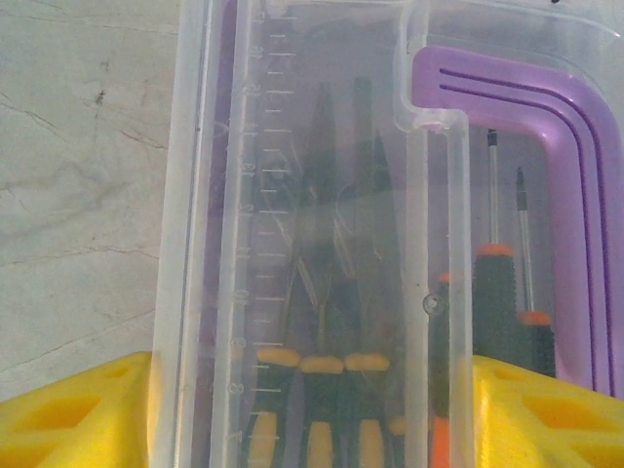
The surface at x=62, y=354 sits 17.9 cm from the camera.
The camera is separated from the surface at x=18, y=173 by 18.2 cm.
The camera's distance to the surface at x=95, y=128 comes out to 19.2 cm.
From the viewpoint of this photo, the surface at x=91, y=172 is 18.9 cm away.
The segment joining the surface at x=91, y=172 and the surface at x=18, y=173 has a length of 3.2 cm.
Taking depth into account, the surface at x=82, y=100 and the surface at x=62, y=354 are 12.5 cm apart.
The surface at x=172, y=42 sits 20.4 cm from the camera.
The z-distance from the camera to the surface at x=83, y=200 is 18.7 cm.
